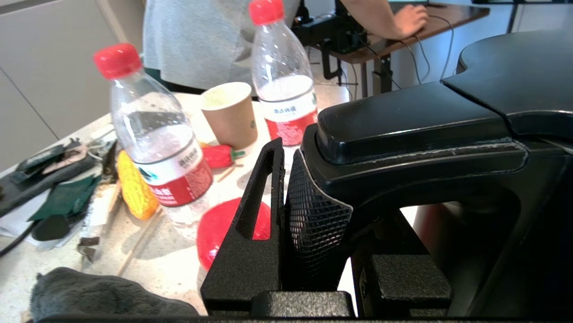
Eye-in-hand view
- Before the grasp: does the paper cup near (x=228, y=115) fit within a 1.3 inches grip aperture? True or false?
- False.
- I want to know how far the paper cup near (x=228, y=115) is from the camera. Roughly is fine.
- Somewhere near 16 inches.
